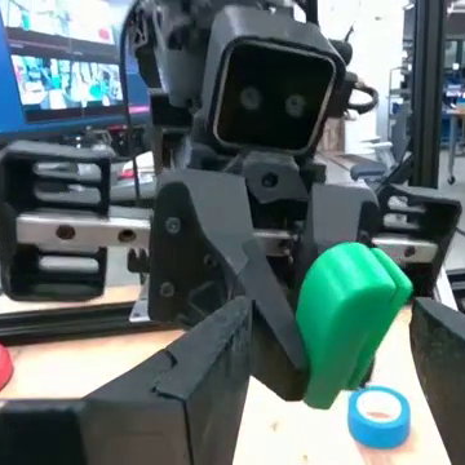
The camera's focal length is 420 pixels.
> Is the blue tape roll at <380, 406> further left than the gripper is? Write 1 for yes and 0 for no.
0
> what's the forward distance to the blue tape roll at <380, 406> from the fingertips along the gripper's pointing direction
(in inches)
9.0
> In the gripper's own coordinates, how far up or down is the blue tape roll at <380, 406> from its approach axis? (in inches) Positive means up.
-9.4
